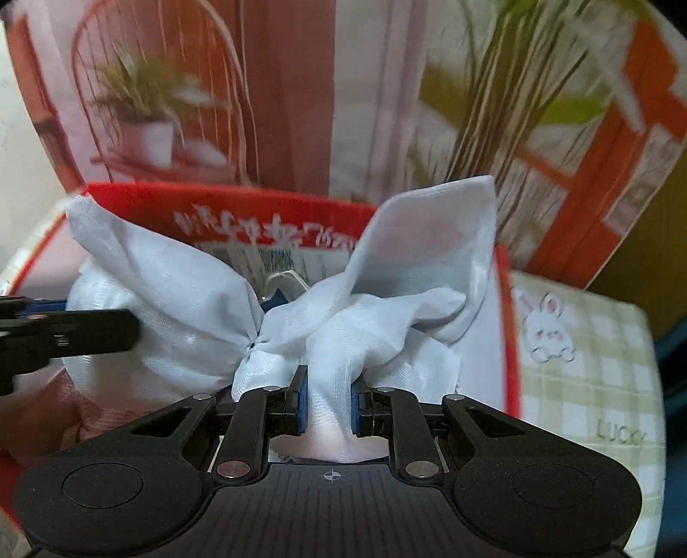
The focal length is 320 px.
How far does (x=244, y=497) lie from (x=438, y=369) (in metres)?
0.10

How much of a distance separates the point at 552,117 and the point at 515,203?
0.11m

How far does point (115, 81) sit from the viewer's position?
1.093 feet

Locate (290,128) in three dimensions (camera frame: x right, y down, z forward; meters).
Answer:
(-0.047, -0.208, 0.349)

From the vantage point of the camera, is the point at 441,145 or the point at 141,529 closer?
the point at 141,529

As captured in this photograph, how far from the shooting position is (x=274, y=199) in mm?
169

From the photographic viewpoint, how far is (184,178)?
1.551ft

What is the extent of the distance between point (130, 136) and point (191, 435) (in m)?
0.57

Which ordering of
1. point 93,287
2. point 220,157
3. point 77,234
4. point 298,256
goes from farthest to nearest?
point 220,157 → point 298,256 → point 93,287 → point 77,234

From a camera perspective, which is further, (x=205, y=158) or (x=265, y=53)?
(x=205, y=158)

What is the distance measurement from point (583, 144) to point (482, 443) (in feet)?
1.07

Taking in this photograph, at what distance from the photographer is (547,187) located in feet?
0.89

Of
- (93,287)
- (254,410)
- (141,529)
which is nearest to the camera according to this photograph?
(141,529)

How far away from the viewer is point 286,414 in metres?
0.09

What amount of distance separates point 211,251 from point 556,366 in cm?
32.0

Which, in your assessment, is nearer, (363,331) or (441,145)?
(363,331)

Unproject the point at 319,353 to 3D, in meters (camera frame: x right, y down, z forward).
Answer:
(-0.003, 0.020, 0.122)

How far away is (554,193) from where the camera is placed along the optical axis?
272 millimetres

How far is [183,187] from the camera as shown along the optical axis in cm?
17.6

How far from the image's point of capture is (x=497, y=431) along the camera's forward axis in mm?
72

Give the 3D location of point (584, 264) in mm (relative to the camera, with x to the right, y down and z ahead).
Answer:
(331, -45, 314)

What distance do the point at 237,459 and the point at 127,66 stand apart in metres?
0.53

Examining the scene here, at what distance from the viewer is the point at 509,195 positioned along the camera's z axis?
0.30 meters
